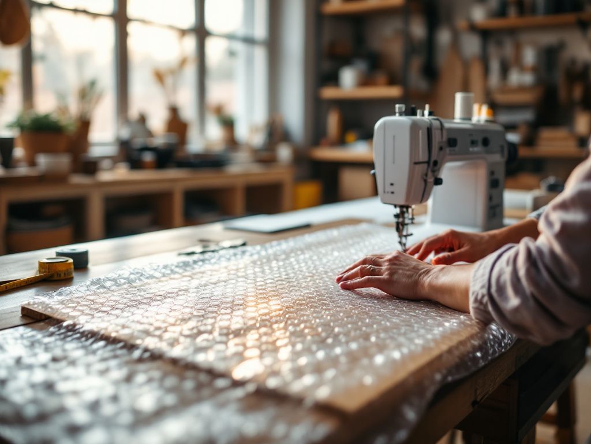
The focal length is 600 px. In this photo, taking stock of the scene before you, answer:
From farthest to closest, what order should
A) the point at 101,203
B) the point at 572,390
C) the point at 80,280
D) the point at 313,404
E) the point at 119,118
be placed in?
the point at 119,118 → the point at 101,203 → the point at 572,390 → the point at 80,280 → the point at 313,404

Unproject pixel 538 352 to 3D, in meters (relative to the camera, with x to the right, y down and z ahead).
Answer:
(0.63, 0.34, 1.57)

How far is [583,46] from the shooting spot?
428cm

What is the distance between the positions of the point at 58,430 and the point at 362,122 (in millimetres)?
4850

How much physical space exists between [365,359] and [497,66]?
13.4 feet

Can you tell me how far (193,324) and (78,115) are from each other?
2.75 meters

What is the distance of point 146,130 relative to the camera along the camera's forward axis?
146 inches

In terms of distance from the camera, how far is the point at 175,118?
398 cm

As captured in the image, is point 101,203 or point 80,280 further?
point 101,203

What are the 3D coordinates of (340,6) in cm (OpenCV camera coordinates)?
(35, -168, 468)

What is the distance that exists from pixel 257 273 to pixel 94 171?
2.11m

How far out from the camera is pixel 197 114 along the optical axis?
444 centimetres

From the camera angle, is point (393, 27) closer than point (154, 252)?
No

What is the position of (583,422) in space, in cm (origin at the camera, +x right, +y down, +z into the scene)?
(118, 82, 247)

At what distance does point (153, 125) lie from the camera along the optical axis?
13.7 ft

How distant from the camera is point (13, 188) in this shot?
266 cm

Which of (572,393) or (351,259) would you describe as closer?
(351,259)

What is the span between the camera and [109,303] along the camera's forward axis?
3.39ft

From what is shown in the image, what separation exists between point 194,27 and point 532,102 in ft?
8.03

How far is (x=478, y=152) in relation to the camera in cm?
161

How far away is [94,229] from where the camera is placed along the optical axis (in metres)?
3.02

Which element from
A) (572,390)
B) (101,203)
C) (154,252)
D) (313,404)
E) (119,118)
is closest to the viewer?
(313,404)

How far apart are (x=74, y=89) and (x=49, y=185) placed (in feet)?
3.63
